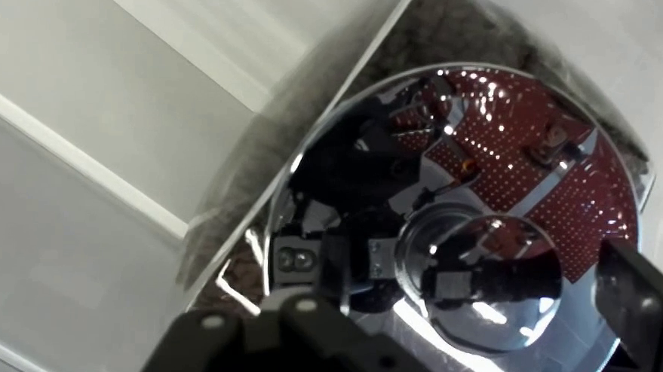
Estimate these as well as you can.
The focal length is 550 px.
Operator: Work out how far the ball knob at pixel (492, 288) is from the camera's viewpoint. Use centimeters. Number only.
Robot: 16.5
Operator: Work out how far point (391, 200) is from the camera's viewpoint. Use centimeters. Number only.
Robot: 17.4
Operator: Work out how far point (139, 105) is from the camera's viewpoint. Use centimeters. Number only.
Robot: 34.5
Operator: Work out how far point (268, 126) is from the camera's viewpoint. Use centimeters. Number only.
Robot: 22.3
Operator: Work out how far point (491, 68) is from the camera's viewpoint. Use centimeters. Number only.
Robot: 17.0
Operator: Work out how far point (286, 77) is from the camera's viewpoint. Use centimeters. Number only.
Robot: 35.7
